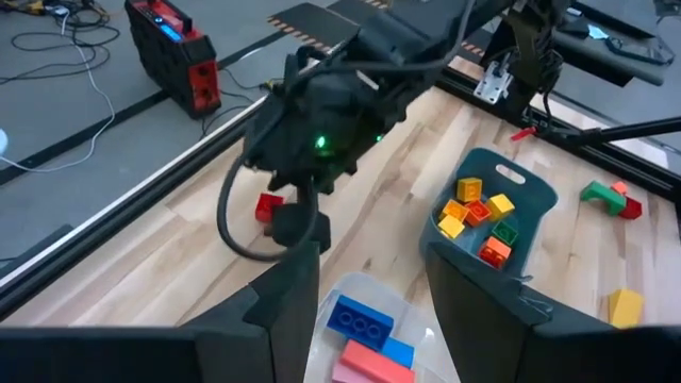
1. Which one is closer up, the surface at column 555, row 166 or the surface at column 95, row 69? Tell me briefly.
Looks like the surface at column 555, row 166.
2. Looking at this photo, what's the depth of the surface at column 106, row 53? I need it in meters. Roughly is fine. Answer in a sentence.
That's 1.94 meters.
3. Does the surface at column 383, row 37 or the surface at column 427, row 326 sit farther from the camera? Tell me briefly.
Looks like the surface at column 427, row 326.
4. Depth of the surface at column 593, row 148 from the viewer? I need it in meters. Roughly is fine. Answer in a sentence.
The camera is 0.71 meters from the surface at column 593, row 148.
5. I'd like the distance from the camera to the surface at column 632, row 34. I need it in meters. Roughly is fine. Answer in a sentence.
The depth is 1.02 meters.
